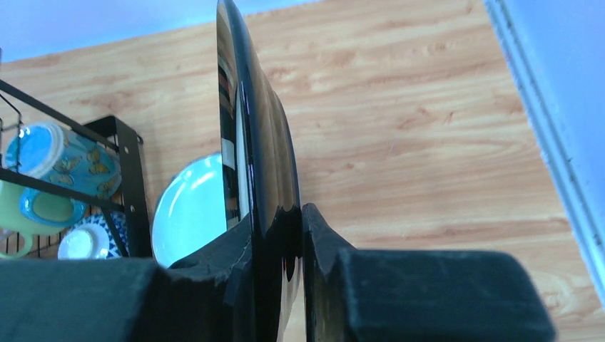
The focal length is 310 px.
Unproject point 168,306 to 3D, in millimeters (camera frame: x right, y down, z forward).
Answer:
(-17, 18, 40)

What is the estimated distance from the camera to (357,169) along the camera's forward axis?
1.478 ft

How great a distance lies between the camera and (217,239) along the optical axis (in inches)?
3.67

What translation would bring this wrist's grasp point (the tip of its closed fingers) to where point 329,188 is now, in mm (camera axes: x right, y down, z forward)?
(50, 10, 298)

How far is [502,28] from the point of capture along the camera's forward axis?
19.93 inches

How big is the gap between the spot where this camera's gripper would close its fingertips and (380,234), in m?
0.299

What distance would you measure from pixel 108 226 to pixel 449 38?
0.577 meters

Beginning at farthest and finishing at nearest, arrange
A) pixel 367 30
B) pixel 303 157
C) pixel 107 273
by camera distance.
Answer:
pixel 367 30 > pixel 303 157 > pixel 107 273

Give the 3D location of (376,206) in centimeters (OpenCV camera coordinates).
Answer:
(10.8, 5.3, 42.9)

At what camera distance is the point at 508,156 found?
1.390 feet

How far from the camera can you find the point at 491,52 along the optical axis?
0.480m

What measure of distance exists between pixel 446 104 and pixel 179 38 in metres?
0.500

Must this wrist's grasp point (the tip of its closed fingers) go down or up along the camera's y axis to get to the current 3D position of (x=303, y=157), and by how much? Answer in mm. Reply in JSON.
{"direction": "up", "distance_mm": 36}

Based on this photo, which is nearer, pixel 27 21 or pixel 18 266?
pixel 18 266

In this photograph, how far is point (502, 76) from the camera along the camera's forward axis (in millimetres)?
465

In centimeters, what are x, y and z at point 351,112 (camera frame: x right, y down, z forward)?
(8.2, -8.9, 48.2)

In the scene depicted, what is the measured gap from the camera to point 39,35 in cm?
59.8

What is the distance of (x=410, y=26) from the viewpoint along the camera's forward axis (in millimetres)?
520

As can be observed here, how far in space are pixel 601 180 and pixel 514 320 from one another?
525 millimetres

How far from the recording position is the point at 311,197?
44.7 cm

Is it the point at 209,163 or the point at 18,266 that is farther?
the point at 209,163

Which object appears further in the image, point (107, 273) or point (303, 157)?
point (303, 157)

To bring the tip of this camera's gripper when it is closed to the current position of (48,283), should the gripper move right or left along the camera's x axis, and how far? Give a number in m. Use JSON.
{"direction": "left", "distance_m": 0.021}

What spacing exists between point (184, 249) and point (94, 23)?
1.606 feet

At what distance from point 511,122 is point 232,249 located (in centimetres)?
48.9

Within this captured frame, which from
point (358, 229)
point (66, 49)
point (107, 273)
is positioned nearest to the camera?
point (107, 273)

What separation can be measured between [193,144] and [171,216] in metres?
0.138
